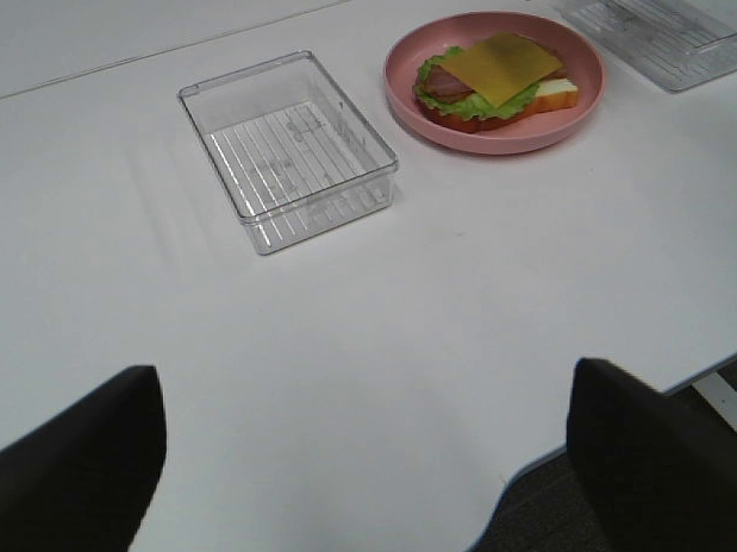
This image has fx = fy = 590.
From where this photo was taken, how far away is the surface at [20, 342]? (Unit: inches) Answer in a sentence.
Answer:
Measured from the camera, the surface at [20, 342] is 16.8 inches away.
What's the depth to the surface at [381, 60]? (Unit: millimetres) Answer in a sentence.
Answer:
The surface at [381, 60] sits 630 millimetres from the camera.
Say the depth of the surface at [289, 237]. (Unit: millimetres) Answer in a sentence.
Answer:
From where the picture was taken, the surface at [289, 237] is about 467 millimetres away.
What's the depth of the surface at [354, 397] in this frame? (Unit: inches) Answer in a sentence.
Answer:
The surface at [354, 397] lies at roughly 15.3 inches from the camera.
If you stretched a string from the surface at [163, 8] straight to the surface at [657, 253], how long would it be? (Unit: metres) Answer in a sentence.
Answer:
As the crow flies, the surface at [163, 8] to the surface at [657, 253] is 0.630 metres.
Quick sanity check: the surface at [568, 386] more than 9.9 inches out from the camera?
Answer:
Yes
